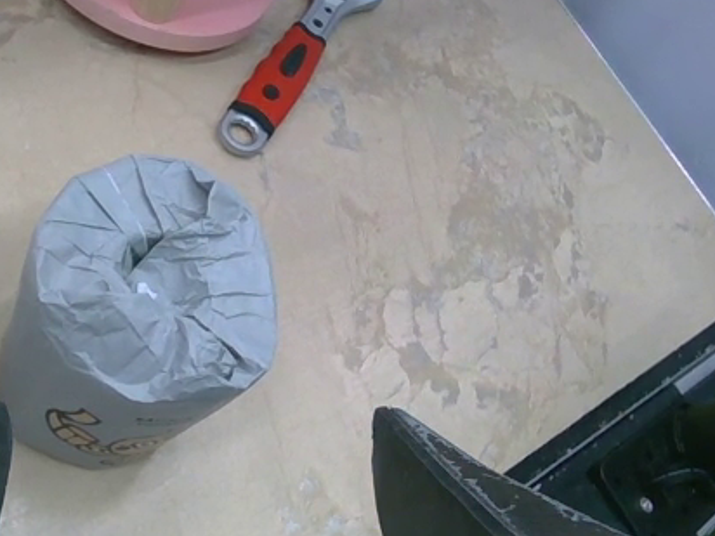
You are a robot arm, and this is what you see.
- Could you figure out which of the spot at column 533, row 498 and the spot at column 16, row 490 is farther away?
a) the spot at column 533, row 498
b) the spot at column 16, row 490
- b
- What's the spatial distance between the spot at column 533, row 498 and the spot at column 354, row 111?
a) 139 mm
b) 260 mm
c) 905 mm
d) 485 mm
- d
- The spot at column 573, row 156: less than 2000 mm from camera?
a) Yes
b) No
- a
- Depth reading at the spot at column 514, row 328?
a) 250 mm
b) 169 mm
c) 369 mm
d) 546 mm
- d
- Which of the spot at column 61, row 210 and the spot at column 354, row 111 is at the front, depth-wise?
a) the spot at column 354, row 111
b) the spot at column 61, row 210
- b
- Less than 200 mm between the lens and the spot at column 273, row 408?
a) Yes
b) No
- b
